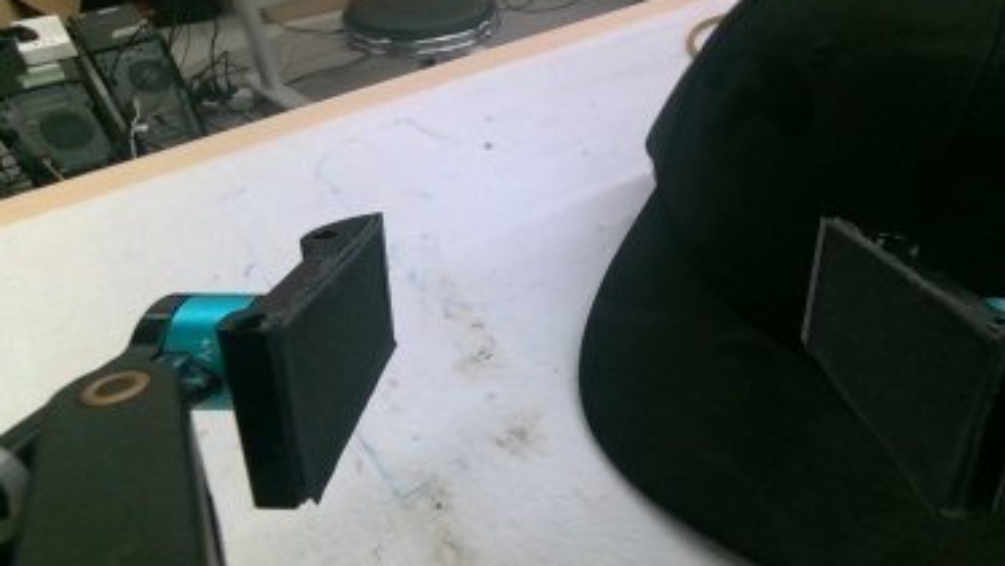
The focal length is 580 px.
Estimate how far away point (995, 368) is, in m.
0.067
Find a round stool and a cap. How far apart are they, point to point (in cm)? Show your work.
Round stool: pixel (422, 20), depth ≈ 114.4 cm
Cap: pixel (891, 103), depth ≈ 19.6 cm
Offset across the image ≈ 53.6 cm
Depth offset = 114.4 - 19.6 = 94.8 cm
Straight-line distance = sqrt(offset across the image^2 + depth offset^2) = sqrt(53.6^2 + 94.8^2) = 108.9 cm
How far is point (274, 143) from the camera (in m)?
0.365
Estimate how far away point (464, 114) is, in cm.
38.7
